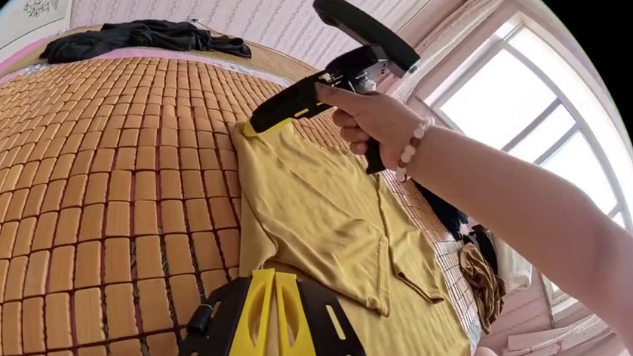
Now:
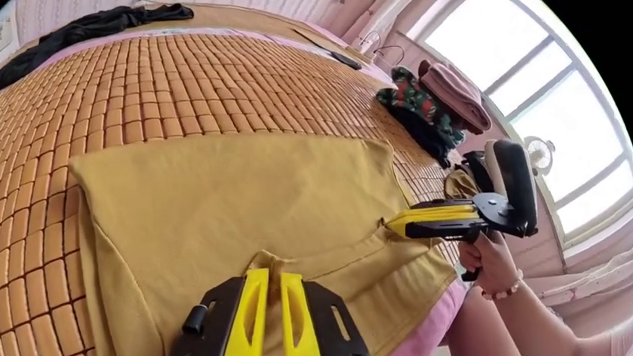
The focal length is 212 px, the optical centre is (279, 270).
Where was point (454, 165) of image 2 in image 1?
[464, 236]
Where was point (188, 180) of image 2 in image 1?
[323, 258]
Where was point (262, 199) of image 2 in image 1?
[370, 282]
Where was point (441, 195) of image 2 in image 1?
[457, 269]
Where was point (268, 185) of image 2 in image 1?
[371, 270]
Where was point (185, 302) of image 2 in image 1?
out of view
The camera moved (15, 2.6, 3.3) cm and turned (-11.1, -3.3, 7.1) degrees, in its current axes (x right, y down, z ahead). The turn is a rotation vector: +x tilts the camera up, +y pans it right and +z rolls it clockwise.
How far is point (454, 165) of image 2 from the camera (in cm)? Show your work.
Match in image 1: (464, 236)
Lens distortion: too large to triangulate
Estimated depth ≈ 63.6 cm
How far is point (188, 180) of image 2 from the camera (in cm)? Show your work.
Match in image 1: (323, 258)
Lens distortion: too large to triangulate
Estimated depth ≈ 19.3 cm
